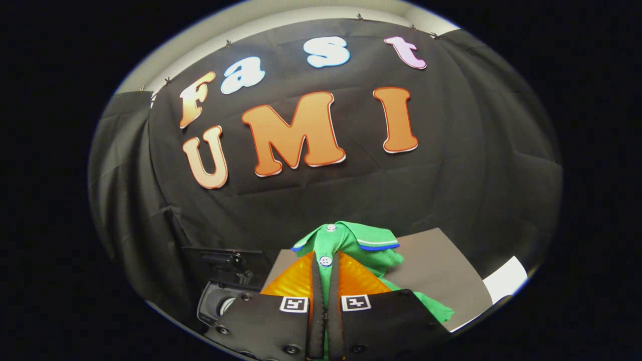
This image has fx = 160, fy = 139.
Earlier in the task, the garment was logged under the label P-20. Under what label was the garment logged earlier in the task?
The garment was logged under the label P-20.
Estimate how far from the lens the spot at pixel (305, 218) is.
27.9 inches
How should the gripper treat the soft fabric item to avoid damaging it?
It should hold the fabric gently but firmly and move slowly so that it doesn't pull or snag.
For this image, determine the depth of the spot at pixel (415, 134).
22.4 inches
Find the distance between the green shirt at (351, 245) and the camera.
5.5 inches
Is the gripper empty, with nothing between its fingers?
No, it isn't empty.
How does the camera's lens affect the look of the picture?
The wide fisheye lens gives a curved, distorted view inside a rounded frame with black corners.
